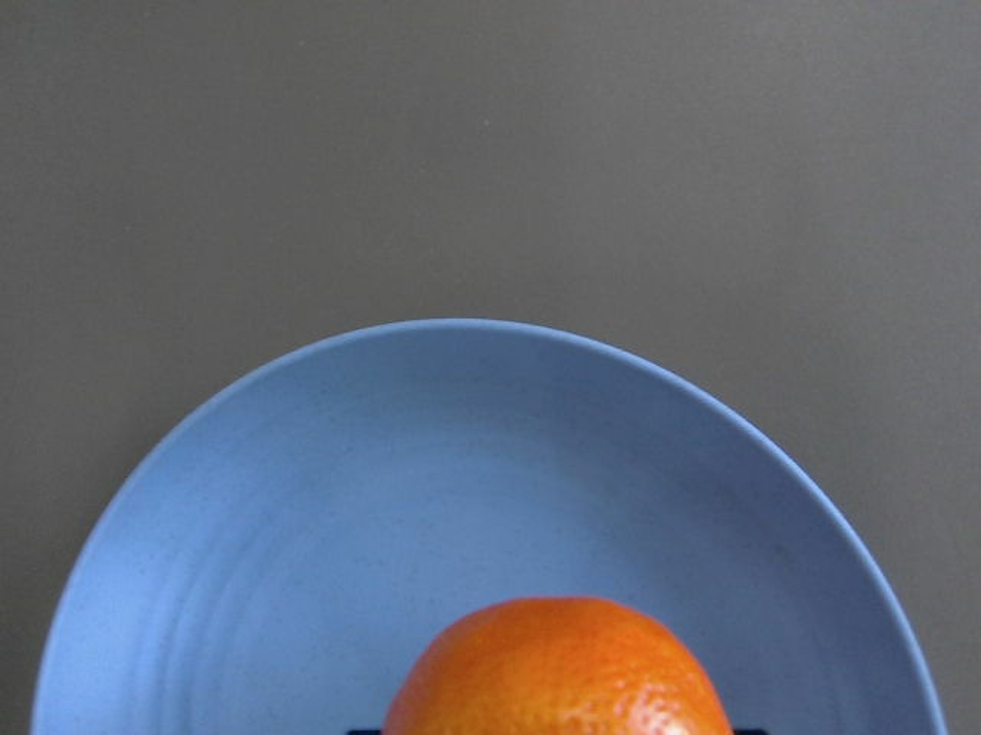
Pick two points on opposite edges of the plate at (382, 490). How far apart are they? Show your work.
True size ≈ 19.2 cm
Opposite edges: (97, 527), (849, 527)
Size in the image = 849 - 97 = 752 px
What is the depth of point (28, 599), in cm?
22.7
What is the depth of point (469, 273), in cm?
21.3
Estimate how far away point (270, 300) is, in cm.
22.3
